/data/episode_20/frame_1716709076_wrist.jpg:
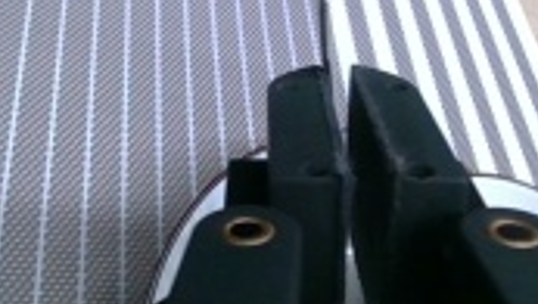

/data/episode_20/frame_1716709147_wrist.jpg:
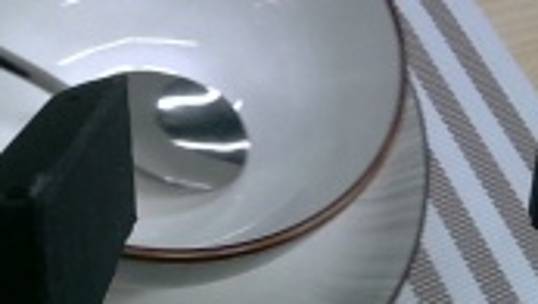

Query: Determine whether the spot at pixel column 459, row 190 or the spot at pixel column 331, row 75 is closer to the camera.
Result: spot at pixel column 331, row 75
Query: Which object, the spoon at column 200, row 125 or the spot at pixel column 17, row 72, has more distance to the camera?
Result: spoon at column 200, row 125
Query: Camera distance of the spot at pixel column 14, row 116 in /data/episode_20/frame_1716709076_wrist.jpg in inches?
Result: 9.1
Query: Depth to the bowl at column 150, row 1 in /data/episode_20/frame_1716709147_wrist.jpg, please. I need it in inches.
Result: 7.5
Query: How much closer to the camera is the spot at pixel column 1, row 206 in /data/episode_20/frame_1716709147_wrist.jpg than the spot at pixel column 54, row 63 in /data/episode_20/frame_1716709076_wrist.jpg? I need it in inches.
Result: 7.2
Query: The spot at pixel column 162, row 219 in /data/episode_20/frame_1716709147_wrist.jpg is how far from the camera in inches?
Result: 7.6
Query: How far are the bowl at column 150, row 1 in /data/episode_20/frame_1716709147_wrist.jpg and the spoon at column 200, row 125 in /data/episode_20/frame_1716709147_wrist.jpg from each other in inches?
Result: 1.5
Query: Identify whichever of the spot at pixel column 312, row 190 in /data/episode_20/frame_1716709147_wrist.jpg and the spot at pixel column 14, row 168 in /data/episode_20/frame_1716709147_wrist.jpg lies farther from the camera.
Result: spot at pixel column 312, row 190 in /data/episode_20/frame_1716709147_wrist.jpg
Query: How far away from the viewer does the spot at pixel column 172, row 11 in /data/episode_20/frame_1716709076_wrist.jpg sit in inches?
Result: 11.3
